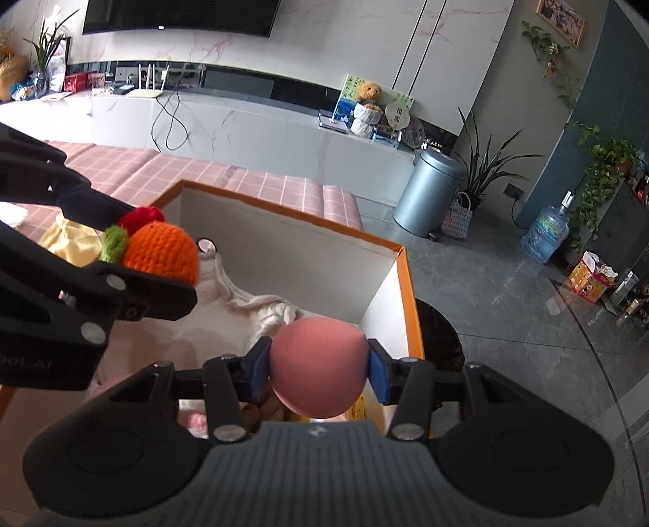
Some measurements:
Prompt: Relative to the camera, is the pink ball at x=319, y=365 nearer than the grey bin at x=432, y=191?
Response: yep

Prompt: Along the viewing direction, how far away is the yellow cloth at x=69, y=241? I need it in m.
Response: 0.269 m

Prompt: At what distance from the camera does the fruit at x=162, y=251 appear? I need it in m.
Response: 0.117 m

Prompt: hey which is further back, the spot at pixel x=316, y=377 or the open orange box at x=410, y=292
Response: the open orange box at x=410, y=292

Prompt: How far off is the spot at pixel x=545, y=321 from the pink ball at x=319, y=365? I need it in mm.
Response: 1660 mm

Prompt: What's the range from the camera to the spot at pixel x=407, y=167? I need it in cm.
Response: 147.0 cm

